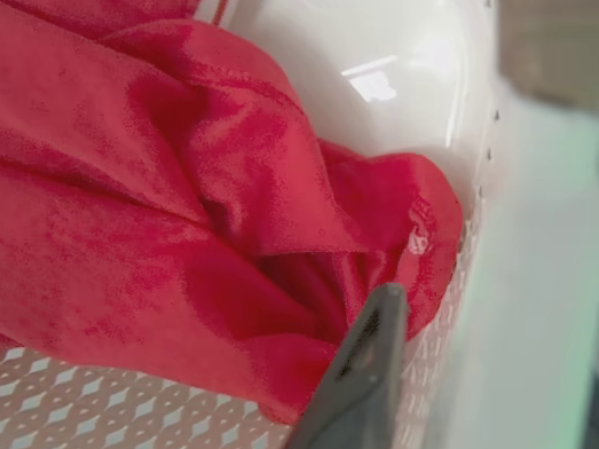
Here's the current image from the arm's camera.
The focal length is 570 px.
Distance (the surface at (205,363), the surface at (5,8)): 12.3 centimeters
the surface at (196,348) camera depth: 20.8 centimeters
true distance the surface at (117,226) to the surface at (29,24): 6.2 centimeters
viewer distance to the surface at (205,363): 21.2 centimeters
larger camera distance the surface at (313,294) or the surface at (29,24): the surface at (313,294)
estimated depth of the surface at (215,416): 25.2 centimeters
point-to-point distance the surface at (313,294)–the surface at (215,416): 7.0 centimeters
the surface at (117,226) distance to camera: 20.3 centimeters
